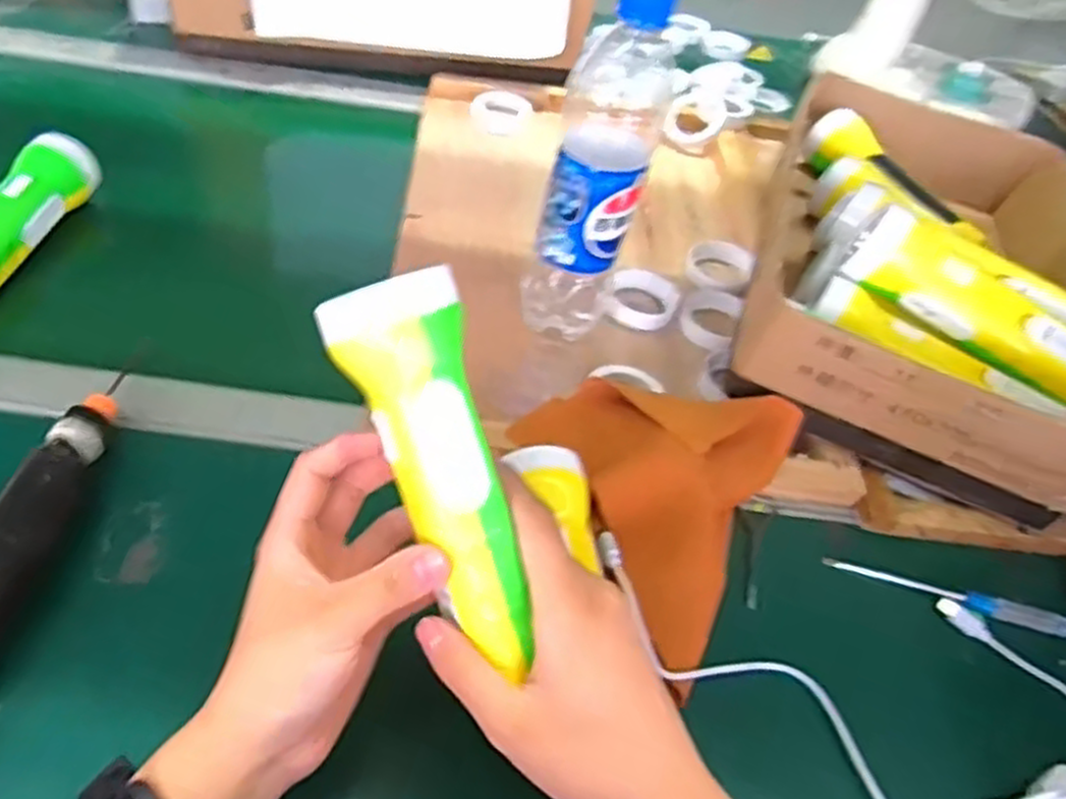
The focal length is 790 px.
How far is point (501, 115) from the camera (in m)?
0.764
